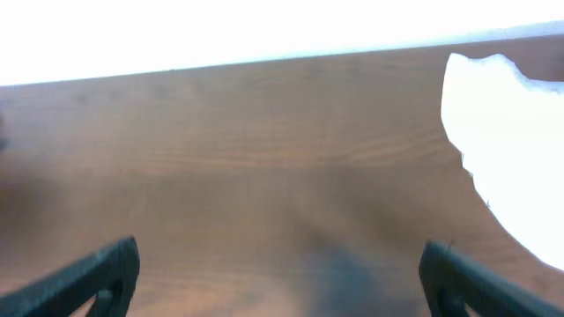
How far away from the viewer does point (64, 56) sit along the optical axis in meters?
0.69

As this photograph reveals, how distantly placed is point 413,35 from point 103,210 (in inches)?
26.37

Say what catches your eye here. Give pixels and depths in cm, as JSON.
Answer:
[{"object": "white shirt", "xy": [510, 151], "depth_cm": 36.1}]

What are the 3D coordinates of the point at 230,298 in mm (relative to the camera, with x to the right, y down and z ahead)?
(-51, 148, 297)

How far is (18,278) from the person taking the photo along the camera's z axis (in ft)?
1.14

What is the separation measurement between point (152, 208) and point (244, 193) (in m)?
0.13

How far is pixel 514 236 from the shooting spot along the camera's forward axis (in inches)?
11.80

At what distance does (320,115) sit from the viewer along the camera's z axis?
18.95 inches

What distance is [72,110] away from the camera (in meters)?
0.61

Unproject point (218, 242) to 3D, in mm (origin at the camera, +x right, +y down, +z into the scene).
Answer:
(-73, 103, 345)

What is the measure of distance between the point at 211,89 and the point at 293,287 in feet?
1.41

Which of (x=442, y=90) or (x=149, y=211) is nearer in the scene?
(x=149, y=211)

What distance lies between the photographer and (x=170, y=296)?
308mm

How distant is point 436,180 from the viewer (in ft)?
1.18

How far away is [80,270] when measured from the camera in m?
0.07

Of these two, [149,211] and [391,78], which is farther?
[391,78]

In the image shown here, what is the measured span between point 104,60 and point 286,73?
0.46 meters

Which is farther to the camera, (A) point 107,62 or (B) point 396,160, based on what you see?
(A) point 107,62
